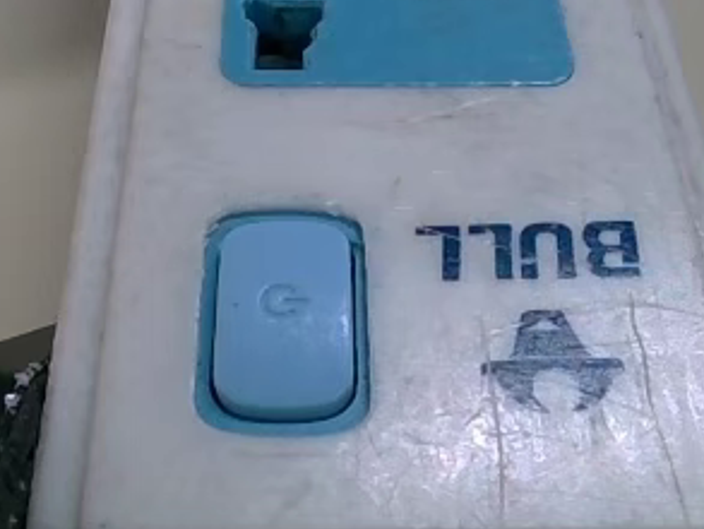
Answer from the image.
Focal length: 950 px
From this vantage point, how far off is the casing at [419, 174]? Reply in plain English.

It's 8.1 centimeters away.

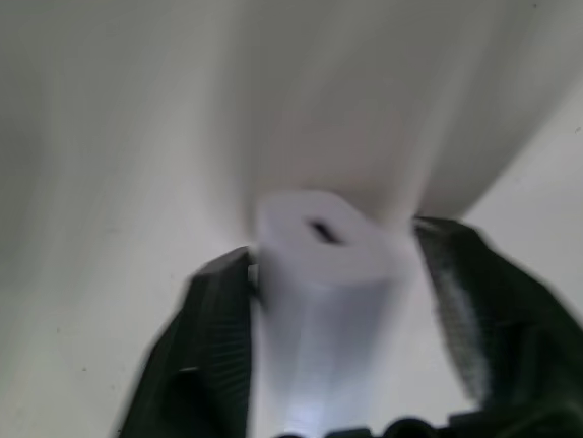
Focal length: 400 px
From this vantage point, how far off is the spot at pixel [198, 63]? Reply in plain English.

It's 8.3 centimeters away.

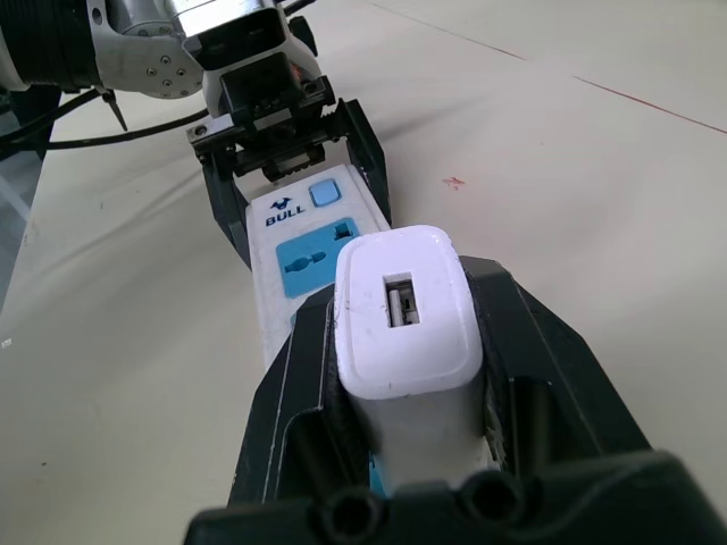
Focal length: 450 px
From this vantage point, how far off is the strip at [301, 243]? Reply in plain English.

It's 18.1 centimeters away.

